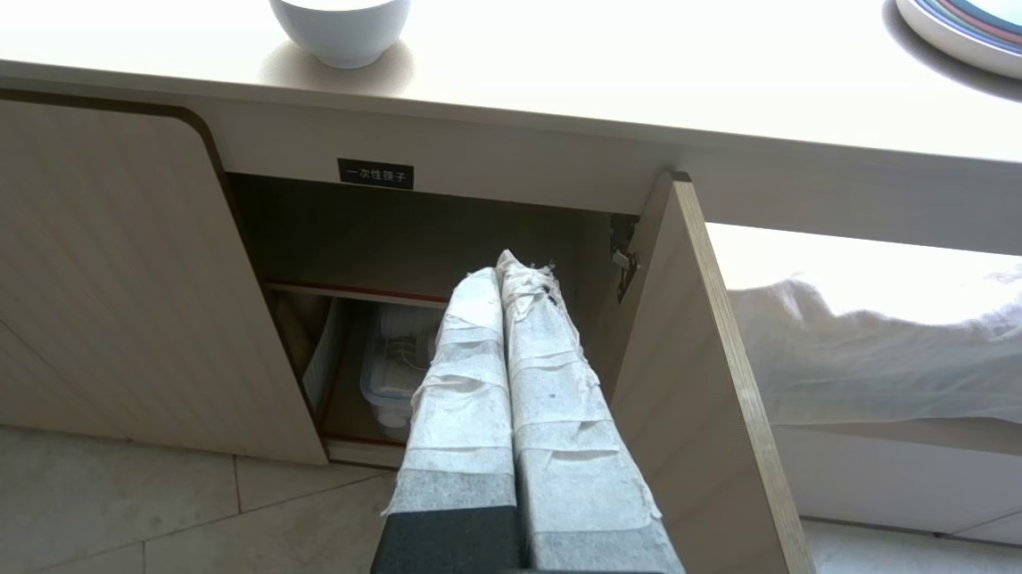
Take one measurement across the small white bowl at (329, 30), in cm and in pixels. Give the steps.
Actual span ≈ 8.4 cm
Edge pixels: (284, 30), (402, 30)
Span in the image = 402 − 284 = 118 px
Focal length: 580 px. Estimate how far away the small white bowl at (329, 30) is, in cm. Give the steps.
Distance = focal length × actual span / span in the image = 580 × 8.4 / 118 = 41.3 cm
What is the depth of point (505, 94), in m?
0.43
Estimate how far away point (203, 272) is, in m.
0.64
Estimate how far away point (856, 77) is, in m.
0.47
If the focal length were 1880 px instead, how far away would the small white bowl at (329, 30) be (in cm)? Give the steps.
Distance = focal length × actual span / span in the image = 1880 × 8.4 / 118 = 133.8 cm
